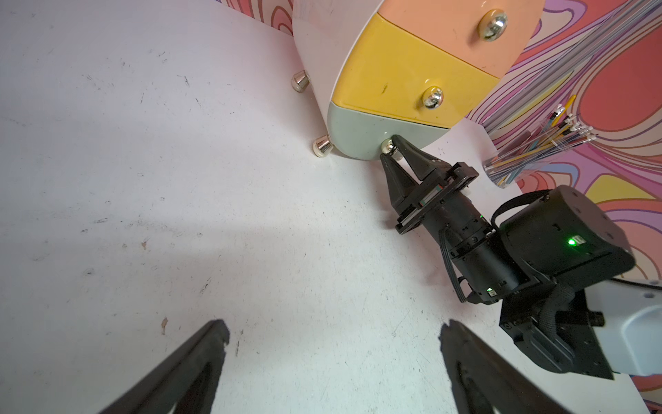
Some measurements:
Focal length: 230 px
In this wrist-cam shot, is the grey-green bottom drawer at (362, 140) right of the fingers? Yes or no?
Yes

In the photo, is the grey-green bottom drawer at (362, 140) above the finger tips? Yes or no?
Yes.

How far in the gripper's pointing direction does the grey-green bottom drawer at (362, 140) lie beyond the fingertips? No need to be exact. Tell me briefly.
The axial distance from the jaws to the grey-green bottom drawer at (362, 140) is 24 cm.

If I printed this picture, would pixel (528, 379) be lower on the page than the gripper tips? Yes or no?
Yes.

